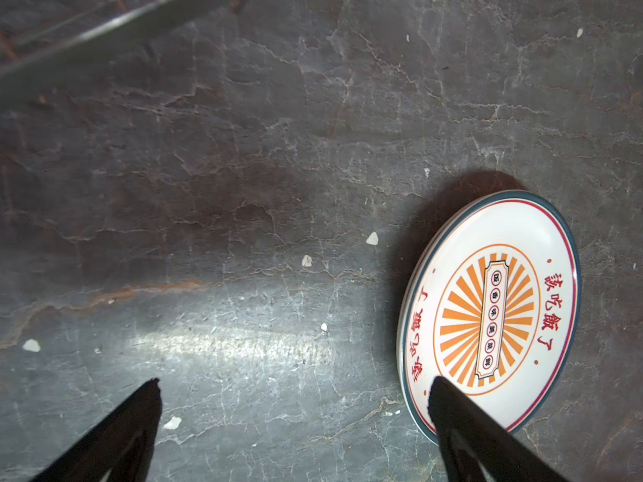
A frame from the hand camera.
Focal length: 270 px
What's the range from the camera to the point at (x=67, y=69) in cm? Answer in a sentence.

From the lens, the point at (x=67, y=69) is about 11.0 centimeters away.

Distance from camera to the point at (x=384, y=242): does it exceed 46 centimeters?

No.

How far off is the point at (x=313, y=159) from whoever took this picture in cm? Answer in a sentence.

The distance from the camera to the point at (x=313, y=159) is 16.2 centimeters.

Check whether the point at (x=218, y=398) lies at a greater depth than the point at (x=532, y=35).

No.

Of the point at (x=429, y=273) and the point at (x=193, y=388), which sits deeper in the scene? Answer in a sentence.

In terms of distance to the camera, between the point at (x=429, y=273) and the point at (x=193, y=388) the larger belongs to the point at (x=429, y=273).

